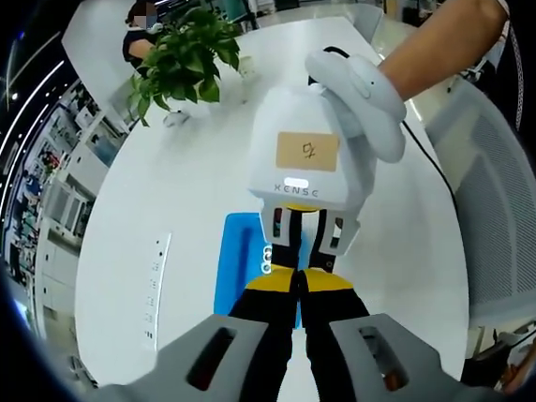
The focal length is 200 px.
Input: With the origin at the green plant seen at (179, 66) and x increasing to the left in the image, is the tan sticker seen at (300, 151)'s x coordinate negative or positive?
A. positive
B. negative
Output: B
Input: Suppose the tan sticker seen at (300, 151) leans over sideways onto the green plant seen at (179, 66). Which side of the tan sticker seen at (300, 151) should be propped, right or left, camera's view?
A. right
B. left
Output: B
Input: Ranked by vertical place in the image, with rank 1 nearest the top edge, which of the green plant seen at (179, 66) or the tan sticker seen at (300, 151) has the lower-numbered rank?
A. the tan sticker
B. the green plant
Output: B
